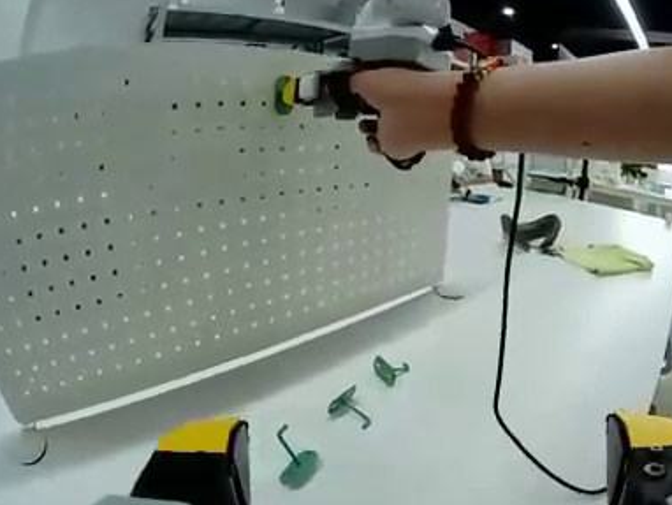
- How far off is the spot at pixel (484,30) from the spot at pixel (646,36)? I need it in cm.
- Estimated: 224.3 cm.
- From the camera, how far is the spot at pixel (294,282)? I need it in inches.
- That's 18.8 in.
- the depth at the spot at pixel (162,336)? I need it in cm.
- Its depth is about 38.2 cm.
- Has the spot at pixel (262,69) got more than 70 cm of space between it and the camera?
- no
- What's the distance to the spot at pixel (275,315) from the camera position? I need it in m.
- Its depth is about 0.471 m.
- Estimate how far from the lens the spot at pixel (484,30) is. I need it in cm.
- Estimated at 415.2 cm.
